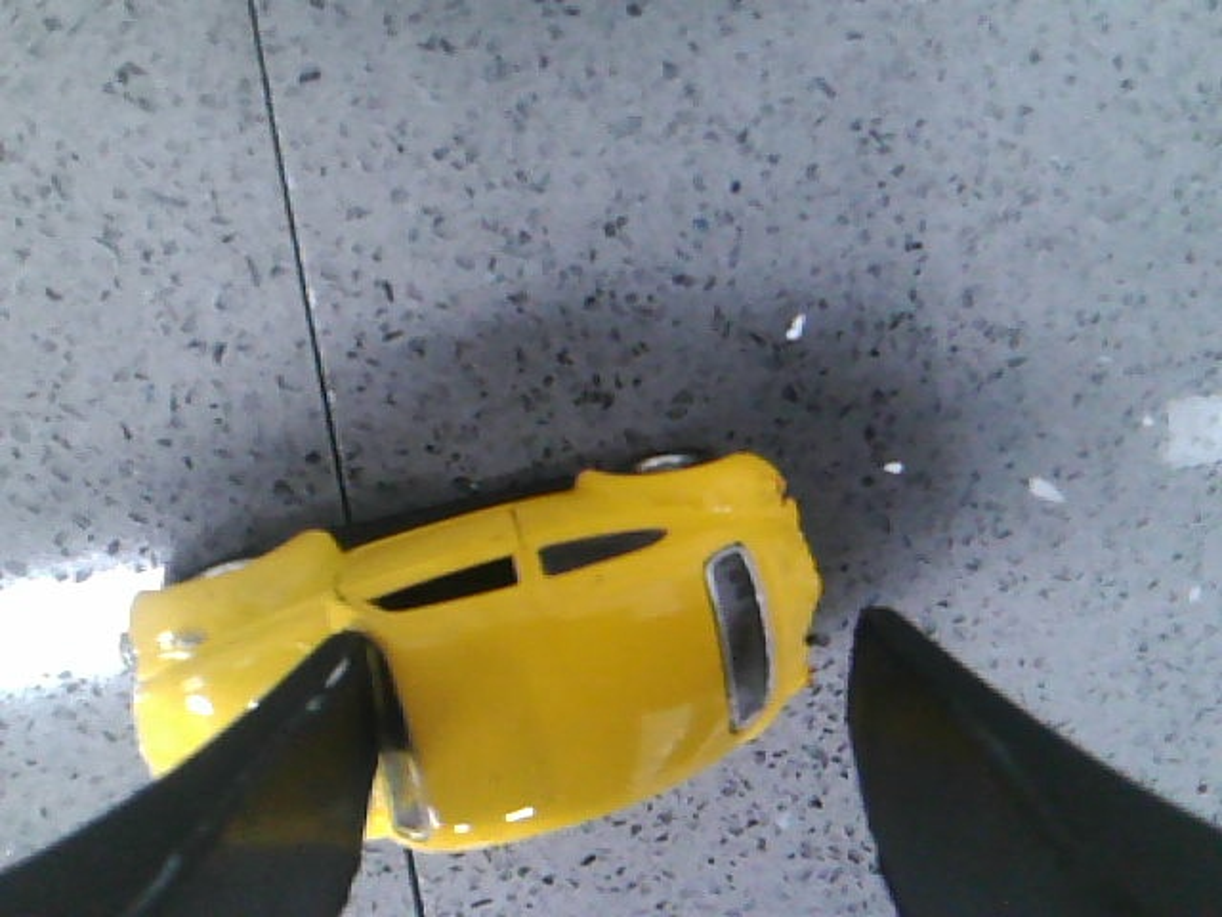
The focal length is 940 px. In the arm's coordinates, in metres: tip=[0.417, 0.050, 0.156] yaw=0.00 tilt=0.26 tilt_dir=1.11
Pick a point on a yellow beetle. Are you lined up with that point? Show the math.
Yellow beetle: at (592, 639)
Going straight down, the gripper lands at: (629, 694)
Error right in the picture ~ -0.004 m
Error up in the picture ~ 0.007 m
Picture right, in the arm's axes = (cos(yaw), sin(yaw)) = (cos(0.00), sin(0.00)) = (1.000, 0.000)
Picture up, in the arm's axes = (-sin(yaw), cos(yaw)) = (0.000, 1.000)
Move = error right * picture right + error up * picture up = -0.004 * (1.000, 0.000) + 0.007 * (0.000, 1.000) = (-0.004, 0.007) m
Target = tip + move = (0.417, 0.050) + (-0.004, 0.007) = (0.413, 0.057) m
Distance to move = sqrt((-0.004)**2 + 0.007**2) = 0.008 m
Lined up (within 0.02 m)? 0.008 < 0.02, so yes
